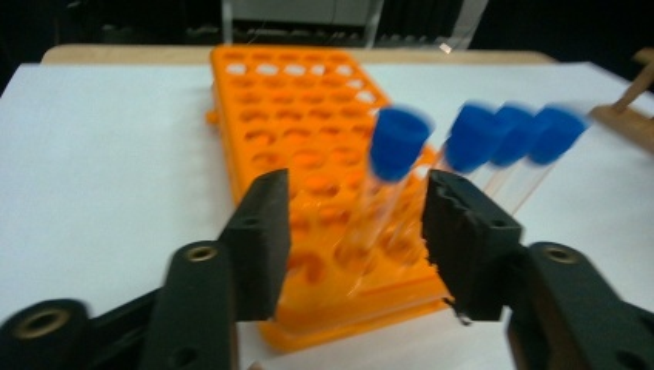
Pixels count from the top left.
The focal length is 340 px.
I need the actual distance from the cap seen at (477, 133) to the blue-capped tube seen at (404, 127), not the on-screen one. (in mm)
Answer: Approximately 25 mm
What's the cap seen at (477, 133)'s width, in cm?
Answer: Approximately 1.4 cm
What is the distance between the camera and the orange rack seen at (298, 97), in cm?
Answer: Approximately 23.7 cm
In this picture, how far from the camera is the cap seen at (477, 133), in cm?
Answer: Approximately 9.7 cm
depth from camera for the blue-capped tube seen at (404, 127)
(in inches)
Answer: Approximately 3.5 in
